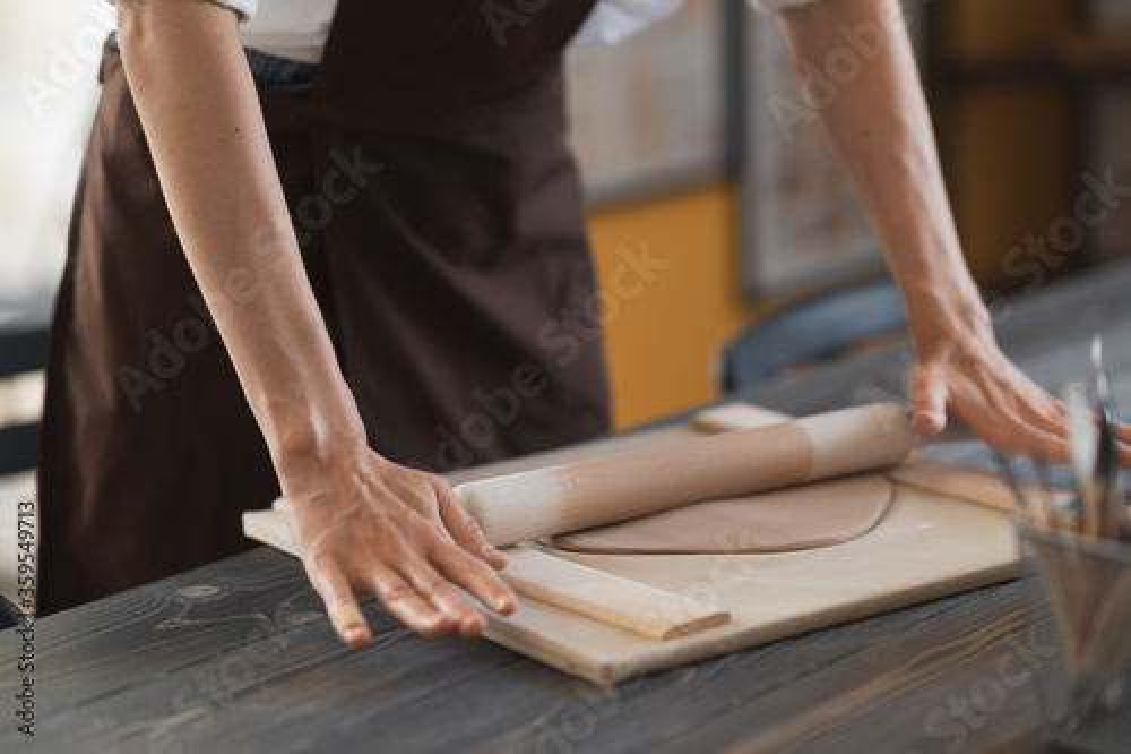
please estimate depth for the flattened clay slab
Measure in m. Answer in JSON. -> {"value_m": 1.76}
the depth at the chair at column 810, row 331 in m? Answer in JSON. -> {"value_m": 2.55}
What is the maximum extent of the wooden board at column 770, row 585 in m? Answer in JSON. -> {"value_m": 0.51}
